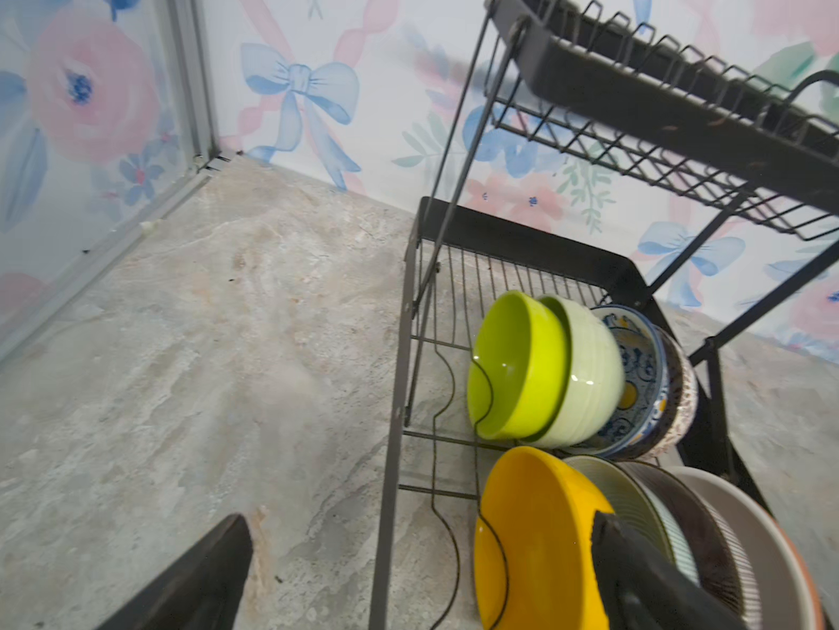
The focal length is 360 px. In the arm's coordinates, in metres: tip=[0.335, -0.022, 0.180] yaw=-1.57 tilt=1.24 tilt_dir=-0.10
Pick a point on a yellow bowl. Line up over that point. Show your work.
Yellow bowl: pixel (539, 502)
Where the gripper would land: (348, 613)
Error right in the image ~ 0.094 m
Error up in the image ~ 0.042 m
Image right, in the arm's axes = (cos(yaw), sin(yaw)) = (cos(-1.57), sin(-1.57)) = (0.001, -1.000)
Image up, in the arm's axes = (-sin(yaw), cos(yaw)) = (1.000, 0.001)
Move = error right * image right + error up * image up = 0.094 * (0.001, -1.000) + 0.042 * (1.000, 0.001) = (0.042, -0.094) m
Target = tip + move = (0.335, -0.022) + (0.042, -0.094) = (0.377, -0.116) m
Distance to move = sqrt(0.042**2 + (-0.094)**2) = 0.103 m
Lined up before moving (within 0.02 m)? 0.103 >= 0.02, so no
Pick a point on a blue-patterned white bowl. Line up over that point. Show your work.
Blue-patterned white bowl: pixel (634, 418)
Where the gripper would land: (348, 613)
Error right in the image ~ 0.174 m
Error up in the image ~ 0.097 m
Image right, in the arm's axes = (cos(yaw), sin(yaw)) = (cos(-1.57), sin(-1.57)) = (0.001, -1.000)
Image up, in the arm's axes = (-sin(yaw), cos(yaw)) = (1.000, 0.001)
Move = error right * image right + error up * image up = 0.174 * (0.001, -1.000) + 0.097 * (1.000, 0.001) = (0.097, -0.174) m
Target = tip + move = (0.335, -0.022) + (0.097, -0.174) = (0.432, -0.196) m
Distance to move = sqrt(0.097**2 + (-0.174)**2) = 0.199 m
Lined up before moving (within 0.02 m)? 0.199 >= 0.02, so no
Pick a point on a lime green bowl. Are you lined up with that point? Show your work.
Lime green bowl: pixel (507, 349)
Where the gripper would land: (348, 613)
Error right in the image ~ 0.106 m
Error up in the image ~ 0.167 m
Image right, in the arm's axes = (cos(yaw), sin(yaw)) = (cos(-1.57), sin(-1.57)) = (0.001, -1.000)
Image up, in the arm's axes = (-sin(yaw), cos(yaw)) = (1.000, 0.001)
Move = error right * image right + error up * image up = 0.106 * (0.001, -1.000) + 0.167 * (1.000, 0.001) = (0.167, -0.106) m
Target = tip + move = (0.335, -0.022) + (0.167, -0.106) = (0.502, -0.128) m
Distance to move = sqrt(0.167**2 + (-0.106)**2) = 0.198 m
Lined up (within 0.02 m)? 0.198 >= 0.02, so no
